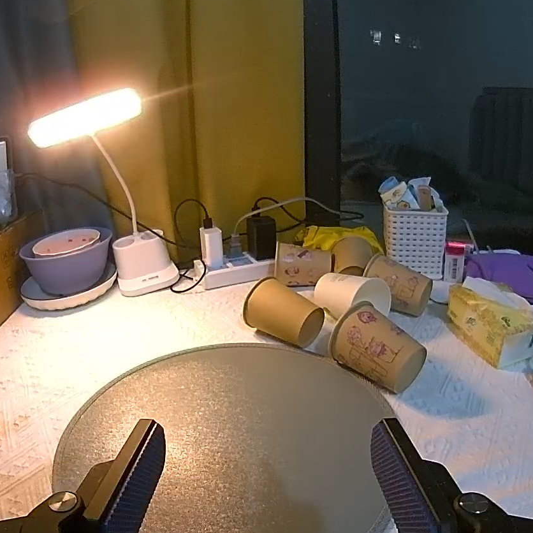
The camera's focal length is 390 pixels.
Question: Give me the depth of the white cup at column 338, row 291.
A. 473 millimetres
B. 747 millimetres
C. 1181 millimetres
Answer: A.

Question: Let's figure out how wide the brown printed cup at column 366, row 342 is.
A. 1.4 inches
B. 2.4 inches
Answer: B.

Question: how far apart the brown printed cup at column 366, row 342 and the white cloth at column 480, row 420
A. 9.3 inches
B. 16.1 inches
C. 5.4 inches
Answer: C.

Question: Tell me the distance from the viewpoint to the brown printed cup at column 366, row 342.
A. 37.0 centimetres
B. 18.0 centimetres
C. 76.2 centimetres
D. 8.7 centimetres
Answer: A.

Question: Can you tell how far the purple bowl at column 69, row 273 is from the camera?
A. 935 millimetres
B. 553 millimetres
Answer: B.

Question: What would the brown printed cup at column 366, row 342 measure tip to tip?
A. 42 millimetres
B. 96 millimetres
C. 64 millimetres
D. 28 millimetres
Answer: B.

